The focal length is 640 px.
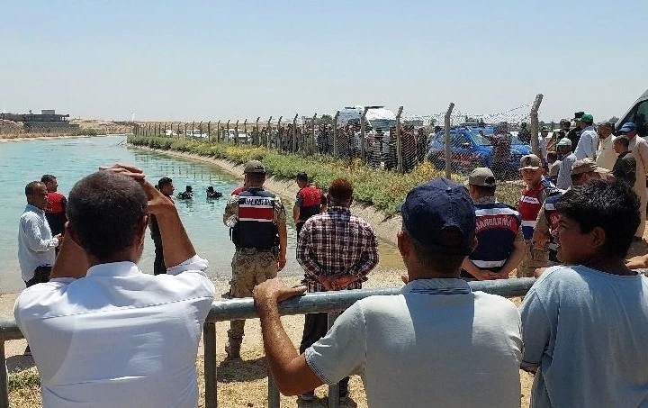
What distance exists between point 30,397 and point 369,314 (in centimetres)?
455

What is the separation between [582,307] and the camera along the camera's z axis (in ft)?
6.67

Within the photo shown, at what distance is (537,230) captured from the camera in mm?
5551

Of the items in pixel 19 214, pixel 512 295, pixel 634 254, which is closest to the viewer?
pixel 512 295

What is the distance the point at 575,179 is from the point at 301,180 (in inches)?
197

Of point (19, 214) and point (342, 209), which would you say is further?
point (19, 214)

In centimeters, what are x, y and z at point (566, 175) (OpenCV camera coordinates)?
(342, -41, 902)

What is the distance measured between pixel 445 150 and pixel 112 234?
1420 cm

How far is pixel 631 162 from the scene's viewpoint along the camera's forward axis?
7.12 metres

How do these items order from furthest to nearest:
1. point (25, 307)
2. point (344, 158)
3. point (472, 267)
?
1. point (344, 158)
2. point (472, 267)
3. point (25, 307)

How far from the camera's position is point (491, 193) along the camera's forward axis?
17.0ft

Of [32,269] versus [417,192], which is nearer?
[417,192]

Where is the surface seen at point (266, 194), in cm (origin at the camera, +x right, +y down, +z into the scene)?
(-59, -9, 665)

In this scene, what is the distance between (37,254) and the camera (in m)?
6.80

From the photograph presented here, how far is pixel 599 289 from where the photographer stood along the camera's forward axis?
208cm

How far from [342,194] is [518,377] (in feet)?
11.9

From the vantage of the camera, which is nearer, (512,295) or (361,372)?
(361,372)

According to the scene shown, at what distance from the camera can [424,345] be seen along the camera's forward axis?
1.75 metres

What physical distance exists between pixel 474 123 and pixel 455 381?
18855 millimetres

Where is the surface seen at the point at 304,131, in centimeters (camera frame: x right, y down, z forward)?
(-97, -364, 3191)

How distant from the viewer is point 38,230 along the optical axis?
6680 mm

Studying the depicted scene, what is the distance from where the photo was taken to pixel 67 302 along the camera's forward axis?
1.73 metres

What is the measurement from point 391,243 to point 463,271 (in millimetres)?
8361
